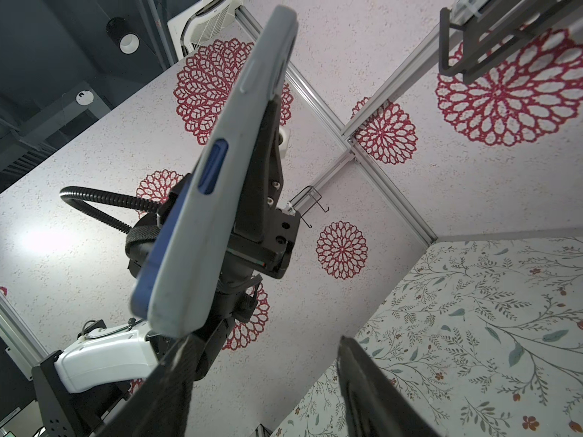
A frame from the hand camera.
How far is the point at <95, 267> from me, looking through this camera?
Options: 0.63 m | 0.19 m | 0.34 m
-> 0.63 m
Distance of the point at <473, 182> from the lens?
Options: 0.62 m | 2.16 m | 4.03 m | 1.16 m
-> 0.62 m
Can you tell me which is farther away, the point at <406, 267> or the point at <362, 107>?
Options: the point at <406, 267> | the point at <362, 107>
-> the point at <406, 267>
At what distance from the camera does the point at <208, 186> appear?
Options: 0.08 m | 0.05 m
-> 0.08 m
